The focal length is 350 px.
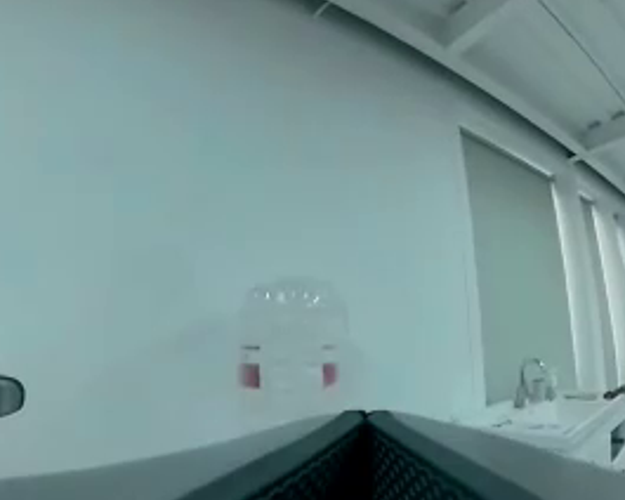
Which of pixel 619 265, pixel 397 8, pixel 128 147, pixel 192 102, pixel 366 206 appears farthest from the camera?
pixel 619 265

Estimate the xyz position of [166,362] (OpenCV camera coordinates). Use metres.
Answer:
(-0.416, 0.313, 0.975)

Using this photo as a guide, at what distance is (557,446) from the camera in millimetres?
961

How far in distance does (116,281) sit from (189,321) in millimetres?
235

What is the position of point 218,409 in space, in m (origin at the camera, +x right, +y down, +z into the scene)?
(-0.283, 0.461, 1.000)

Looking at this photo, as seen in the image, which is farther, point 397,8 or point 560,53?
point 560,53

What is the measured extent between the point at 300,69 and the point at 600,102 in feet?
7.901

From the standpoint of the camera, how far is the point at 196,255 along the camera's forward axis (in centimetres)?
108.6

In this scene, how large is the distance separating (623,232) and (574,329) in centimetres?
186.0

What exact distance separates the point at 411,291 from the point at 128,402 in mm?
1075

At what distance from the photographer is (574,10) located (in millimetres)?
1430

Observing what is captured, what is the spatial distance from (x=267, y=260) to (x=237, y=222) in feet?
0.517

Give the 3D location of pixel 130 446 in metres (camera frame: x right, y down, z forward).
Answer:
(-0.505, 0.527, 0.875)

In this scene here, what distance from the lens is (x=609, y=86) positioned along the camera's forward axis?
75.18 inches

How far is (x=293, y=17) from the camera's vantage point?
150.7 cm

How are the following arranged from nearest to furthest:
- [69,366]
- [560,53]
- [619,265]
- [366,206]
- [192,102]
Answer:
[69,366] → [192,102] → [366,206] → [560,53] → [619,265]

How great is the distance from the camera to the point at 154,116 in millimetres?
1120

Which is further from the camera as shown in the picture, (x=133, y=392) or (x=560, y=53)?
(x=560, y=53)

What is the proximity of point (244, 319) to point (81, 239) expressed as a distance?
0.524 m

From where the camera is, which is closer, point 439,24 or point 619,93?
point 439,24

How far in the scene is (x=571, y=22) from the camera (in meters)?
1.509

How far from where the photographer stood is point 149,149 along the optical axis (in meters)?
1.092

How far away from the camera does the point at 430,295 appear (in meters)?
1.464
